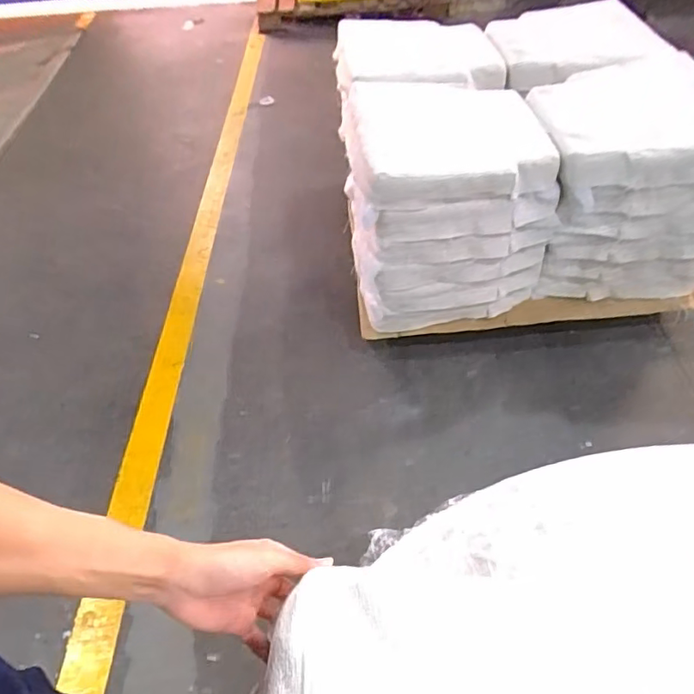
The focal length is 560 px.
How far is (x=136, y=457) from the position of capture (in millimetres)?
1664

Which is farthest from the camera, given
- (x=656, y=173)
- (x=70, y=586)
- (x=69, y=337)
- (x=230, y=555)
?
(x=69, y=337)

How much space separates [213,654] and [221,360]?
867mm

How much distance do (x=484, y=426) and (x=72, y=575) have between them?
1389mm

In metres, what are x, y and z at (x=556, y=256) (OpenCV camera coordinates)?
(0.602, -0.261, 1.622)

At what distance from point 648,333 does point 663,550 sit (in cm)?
124.2

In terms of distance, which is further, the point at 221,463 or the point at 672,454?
the point at 221,463

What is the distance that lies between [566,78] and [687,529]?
4.834 ft

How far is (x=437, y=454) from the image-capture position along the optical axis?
5.110 ft

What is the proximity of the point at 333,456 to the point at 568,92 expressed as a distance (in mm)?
1245

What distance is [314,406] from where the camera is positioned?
5.404 ft

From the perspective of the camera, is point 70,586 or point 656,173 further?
point 656,173

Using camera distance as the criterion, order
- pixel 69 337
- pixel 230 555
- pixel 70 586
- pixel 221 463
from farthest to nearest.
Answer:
1. pixel 69 337
2. pixel 221 463
3. pixel 230 555
4. pixel 70 586

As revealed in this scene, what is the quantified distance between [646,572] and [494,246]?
3.460ft

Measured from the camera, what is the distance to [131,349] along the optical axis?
6.276 feet

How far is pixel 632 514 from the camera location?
2.016 feet

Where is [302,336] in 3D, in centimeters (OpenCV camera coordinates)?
(-14.2, -3.4, 180.8)

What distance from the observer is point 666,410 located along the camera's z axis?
1547mm

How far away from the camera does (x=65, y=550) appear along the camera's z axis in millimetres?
407

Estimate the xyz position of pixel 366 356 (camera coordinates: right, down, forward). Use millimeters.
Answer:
(61, 31, 1783)

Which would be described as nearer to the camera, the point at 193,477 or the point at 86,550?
the point at 86,550

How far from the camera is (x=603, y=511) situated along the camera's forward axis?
0.62m

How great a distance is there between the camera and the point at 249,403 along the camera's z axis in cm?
168.1
